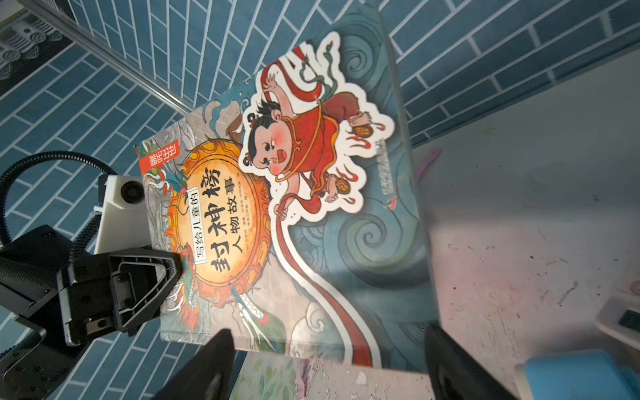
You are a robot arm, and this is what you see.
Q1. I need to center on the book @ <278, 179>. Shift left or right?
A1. left

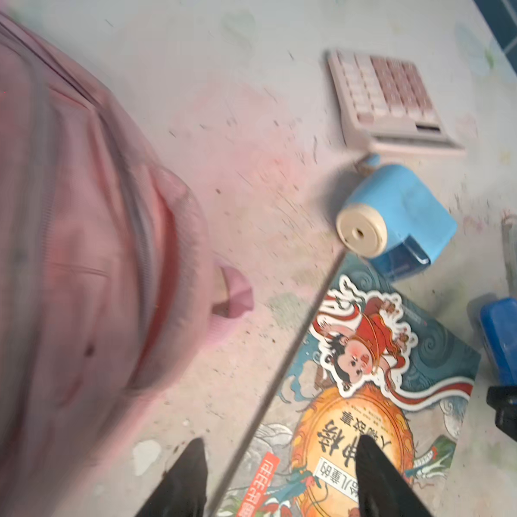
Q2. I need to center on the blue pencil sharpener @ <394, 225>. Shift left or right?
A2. right

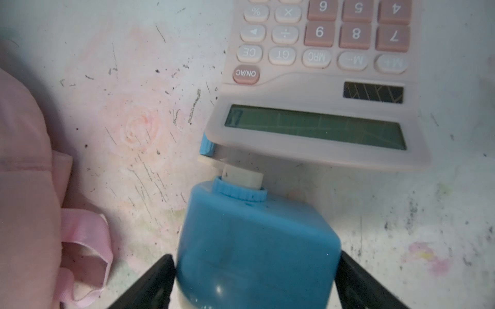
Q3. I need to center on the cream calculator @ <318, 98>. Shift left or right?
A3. right

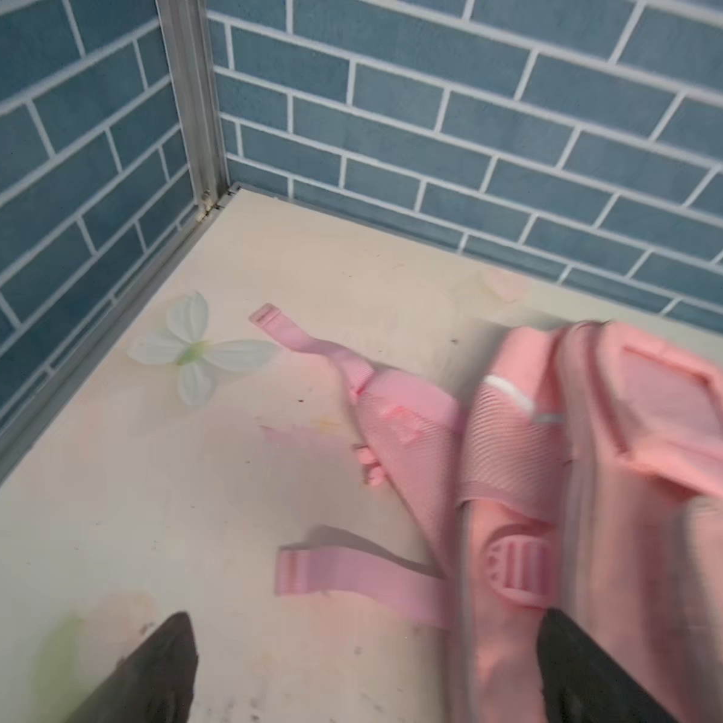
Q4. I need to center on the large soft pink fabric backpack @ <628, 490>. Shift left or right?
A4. right

